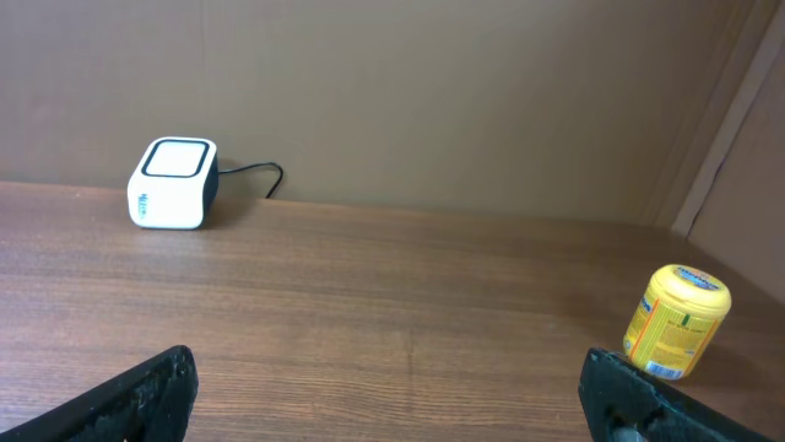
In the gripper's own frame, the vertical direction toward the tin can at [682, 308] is down.
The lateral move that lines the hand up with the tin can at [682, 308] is 24cm right.
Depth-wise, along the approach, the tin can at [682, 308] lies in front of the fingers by 19cm.
